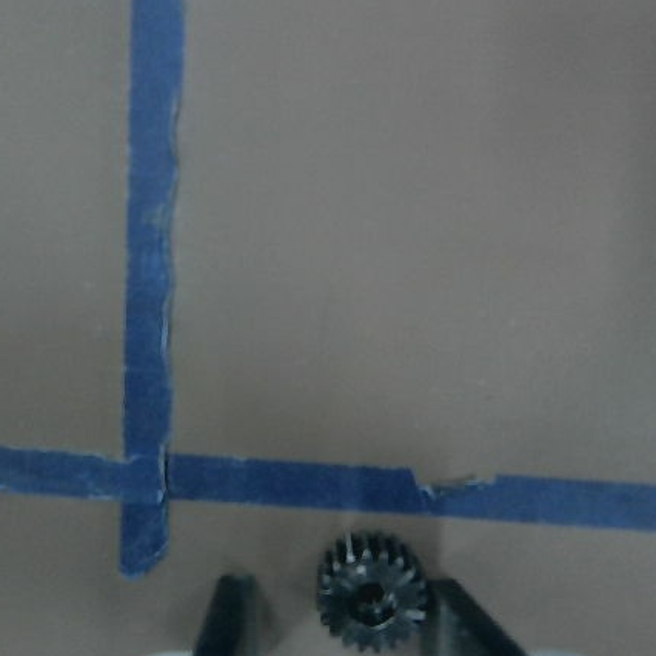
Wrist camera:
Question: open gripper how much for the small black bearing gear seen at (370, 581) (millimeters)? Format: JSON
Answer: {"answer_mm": 22}

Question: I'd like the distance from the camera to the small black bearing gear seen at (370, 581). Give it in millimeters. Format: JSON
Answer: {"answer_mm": 143}

